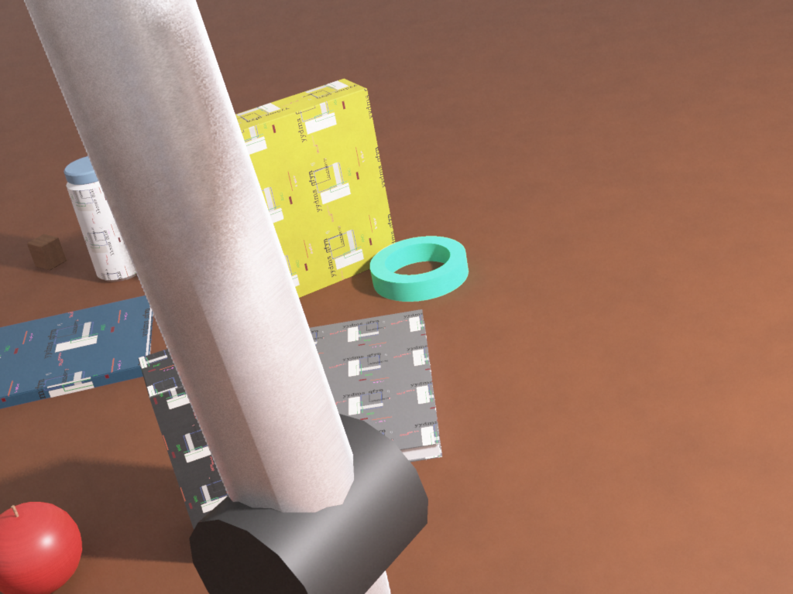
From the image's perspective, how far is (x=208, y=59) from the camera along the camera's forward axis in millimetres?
529

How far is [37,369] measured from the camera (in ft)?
3.84

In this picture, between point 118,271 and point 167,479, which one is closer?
point 167,479

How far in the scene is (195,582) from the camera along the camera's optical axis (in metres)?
0.86

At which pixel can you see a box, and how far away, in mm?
[320, 181], 1200 mm

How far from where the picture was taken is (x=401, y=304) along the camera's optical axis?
119.0 centimetres

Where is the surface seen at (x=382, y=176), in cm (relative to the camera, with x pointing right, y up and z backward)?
(-1.6, 13.9, -123.7)

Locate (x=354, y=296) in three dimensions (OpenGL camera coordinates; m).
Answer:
(-0.048, 0.000, -1.224)

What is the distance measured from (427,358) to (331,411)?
1.465 feet

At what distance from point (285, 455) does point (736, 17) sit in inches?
61.07

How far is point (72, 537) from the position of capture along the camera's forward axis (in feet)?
2.82

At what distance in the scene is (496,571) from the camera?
81.2cm

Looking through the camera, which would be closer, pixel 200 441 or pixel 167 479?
pixel 200 441

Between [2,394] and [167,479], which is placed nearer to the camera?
[167,479]

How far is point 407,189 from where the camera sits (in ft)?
4.79

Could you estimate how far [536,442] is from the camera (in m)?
0.94

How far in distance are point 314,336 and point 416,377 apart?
0.15m

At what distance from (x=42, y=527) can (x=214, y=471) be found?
14.4 centimetres
